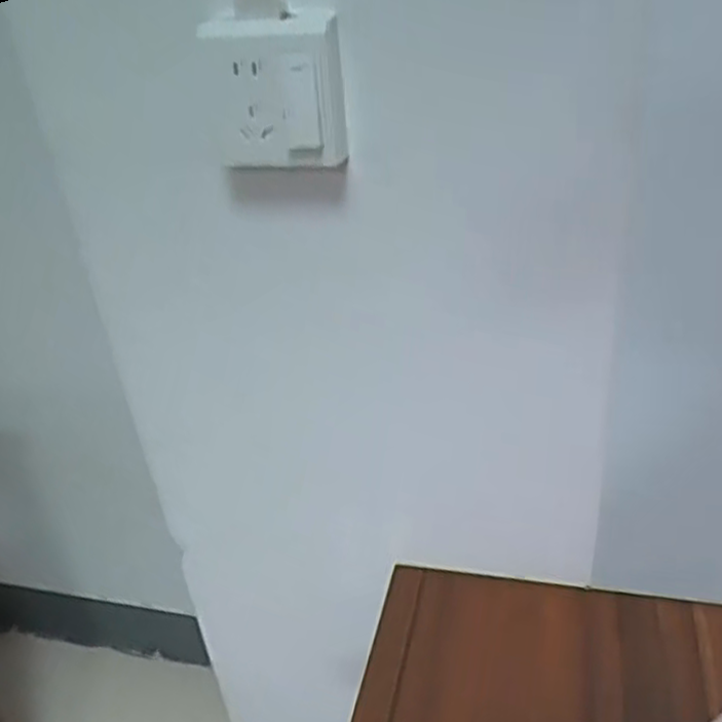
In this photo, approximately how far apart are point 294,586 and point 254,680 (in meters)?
0.14

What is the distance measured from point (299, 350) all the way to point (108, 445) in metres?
0.93

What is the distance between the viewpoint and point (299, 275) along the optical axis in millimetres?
621

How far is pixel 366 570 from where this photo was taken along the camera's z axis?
32.09 inches

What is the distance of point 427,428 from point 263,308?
18.5cm

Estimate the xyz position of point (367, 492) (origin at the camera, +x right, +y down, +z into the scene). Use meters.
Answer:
(0.006, 0.132, 0.769)

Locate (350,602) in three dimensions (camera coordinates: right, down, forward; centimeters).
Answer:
(-1.1, 26.4, 83.5)

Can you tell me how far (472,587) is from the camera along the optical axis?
693 mm

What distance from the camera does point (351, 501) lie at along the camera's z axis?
2.562 ft

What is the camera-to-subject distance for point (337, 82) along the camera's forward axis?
49.1 cm

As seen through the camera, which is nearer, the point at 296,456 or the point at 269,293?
the point at 269,293

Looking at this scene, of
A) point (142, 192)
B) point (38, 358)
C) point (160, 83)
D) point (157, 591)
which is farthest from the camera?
point (157, 591)

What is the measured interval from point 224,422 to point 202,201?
258mm

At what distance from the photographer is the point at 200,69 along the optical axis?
49.2 centimetres

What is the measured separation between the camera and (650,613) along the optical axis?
65.2 cm

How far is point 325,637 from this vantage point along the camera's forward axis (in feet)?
2.81

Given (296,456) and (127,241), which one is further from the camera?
(296,456)

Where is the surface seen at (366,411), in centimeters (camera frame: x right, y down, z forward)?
(0.5, 4.7, 71.0)

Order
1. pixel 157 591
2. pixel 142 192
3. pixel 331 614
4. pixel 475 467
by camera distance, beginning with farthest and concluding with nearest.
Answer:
pixel 157 591 → pixel 331 614 → pixel 475 467 → pixel 142 192

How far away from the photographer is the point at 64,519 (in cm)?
156.1

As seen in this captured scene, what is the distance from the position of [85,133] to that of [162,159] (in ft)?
0.22

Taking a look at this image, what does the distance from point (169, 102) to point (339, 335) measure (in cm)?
23.6

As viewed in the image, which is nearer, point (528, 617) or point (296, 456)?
point (528, 617)
